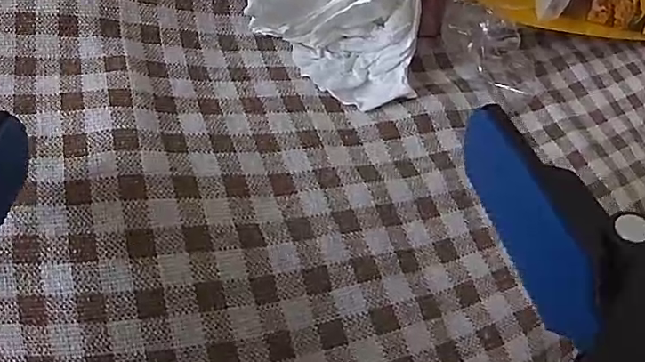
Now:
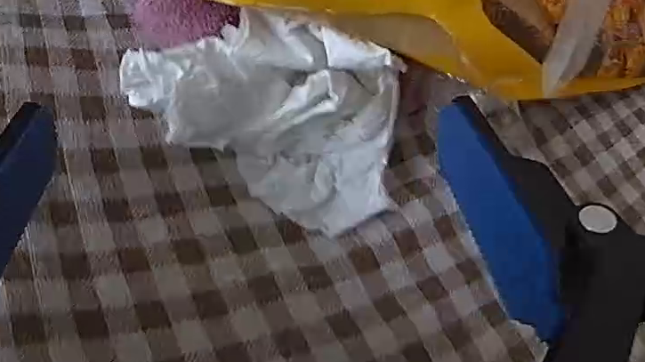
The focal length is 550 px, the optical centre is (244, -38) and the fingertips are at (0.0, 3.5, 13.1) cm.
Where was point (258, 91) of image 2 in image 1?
out of view
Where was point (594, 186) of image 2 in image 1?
[586, 114]
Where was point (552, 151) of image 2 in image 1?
[550, 82]
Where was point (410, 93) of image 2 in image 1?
[430, 9]
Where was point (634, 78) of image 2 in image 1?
[623, 31]
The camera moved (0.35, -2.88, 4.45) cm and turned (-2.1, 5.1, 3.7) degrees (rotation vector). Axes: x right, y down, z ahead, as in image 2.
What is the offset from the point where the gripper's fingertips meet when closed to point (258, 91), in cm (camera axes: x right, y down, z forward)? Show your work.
In image 1: out of view, so can't triangulate
Depth ≈ 12.0 cm
Right of the camera = (x - centre x) × depth / focal length = (258 - 244) × 12.0 / 550 = 0.3 cm
Down from the camera = (y - centre y) × depth / focal length = (91 - (-38)) × 12.0 / 550 = 2.8 cm
Offset = (right, down, depth) - fingertips = (0.3, 2.8, 12.0) - (0.0, 3.5, 13.1) = (0.3, -0.7, -1.1) cm
Would the fingertips close on that exact spot? yes
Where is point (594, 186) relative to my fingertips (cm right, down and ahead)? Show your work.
In image 1: (586, 114)
Lens distortion: too large to triangulate
Depth ≈ 13.6 cm
Right of the camera ≈ 11.0 cm
Down from the camera ≈ 7.0 cm
Offset = (right, down, depth) - fingertips = (11.0, 7.0, 13.6) - (0.0, 3.5, 13.1) = (11.0, 3.5, 0.5) cm
Would the fingertips close on that exact spot? no
